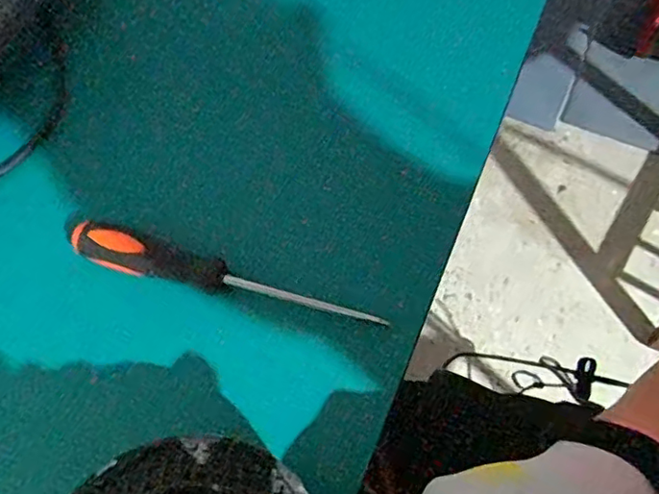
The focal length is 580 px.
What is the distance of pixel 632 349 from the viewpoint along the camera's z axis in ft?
3.444

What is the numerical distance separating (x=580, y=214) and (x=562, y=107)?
0.265 m

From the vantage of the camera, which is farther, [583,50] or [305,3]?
[583,50]

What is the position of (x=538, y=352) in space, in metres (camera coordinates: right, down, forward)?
(0.390, 0.197, 1.078)

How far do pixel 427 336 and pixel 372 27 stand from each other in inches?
31.11

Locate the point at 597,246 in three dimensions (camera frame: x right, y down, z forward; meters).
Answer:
(0.558, -0.001, 1.202)

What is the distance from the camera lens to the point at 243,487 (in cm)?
26.4

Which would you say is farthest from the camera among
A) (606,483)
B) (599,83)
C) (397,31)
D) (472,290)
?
(599,83)

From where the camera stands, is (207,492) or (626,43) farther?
(626,43)

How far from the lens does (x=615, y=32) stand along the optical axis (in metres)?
1.385

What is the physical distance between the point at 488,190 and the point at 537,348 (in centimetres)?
33.3

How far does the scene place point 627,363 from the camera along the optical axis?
1.041 metres

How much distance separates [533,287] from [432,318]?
0.674ft

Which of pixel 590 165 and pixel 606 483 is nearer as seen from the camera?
pixel 606 483

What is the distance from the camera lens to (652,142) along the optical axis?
4.249 feet

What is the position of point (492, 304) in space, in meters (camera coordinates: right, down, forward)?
(0.316, 0.111, 1.119)

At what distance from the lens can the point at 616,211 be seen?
1.236 meters

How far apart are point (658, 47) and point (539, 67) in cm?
26.6

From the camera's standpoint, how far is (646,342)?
3.523 feet

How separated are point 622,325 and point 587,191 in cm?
31.3

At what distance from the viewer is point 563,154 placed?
50.94 inches

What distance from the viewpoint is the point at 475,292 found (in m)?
1.130

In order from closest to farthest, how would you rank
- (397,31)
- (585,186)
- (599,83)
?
(397,31) → (585,186) → (599,83)
